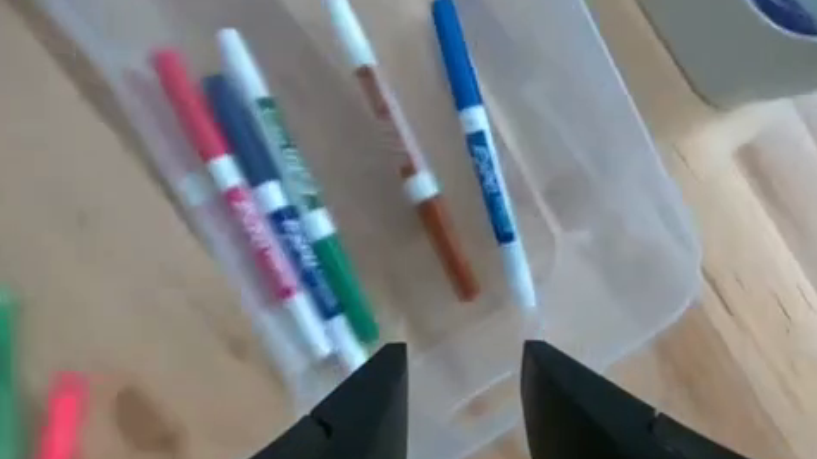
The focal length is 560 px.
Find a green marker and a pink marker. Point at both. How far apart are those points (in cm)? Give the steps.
Green marker: at (300, 187), depth ≈ 22.2 cm
Pink marker: at (187, 97), depth ≈ 21.4 cm
Difference across the image ≈ 5.4 cm
Depth difference = 22.2 - 21.4 = 0.8 cm
Straight-line distance = √(difference across the image² + depth difference²) = √(5.4² + 0.8²) = 5.5 cm
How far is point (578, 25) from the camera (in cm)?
25.4
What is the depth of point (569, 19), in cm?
25.4
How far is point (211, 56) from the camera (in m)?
0.227
